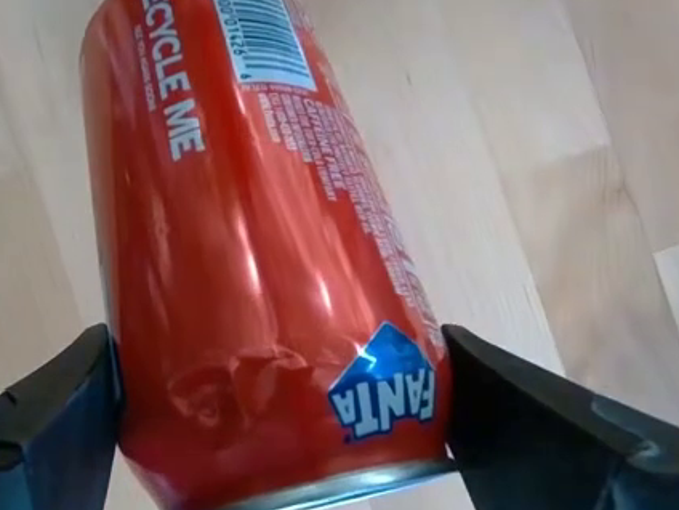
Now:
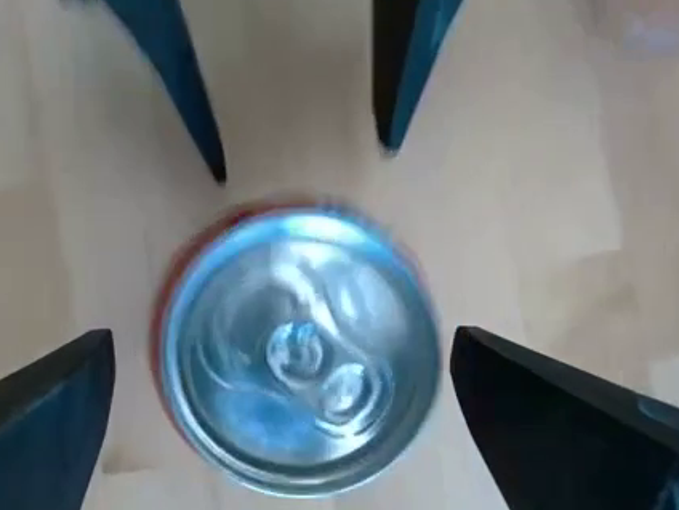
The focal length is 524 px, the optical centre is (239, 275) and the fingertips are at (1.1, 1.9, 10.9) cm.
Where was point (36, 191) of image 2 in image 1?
[16, 177]
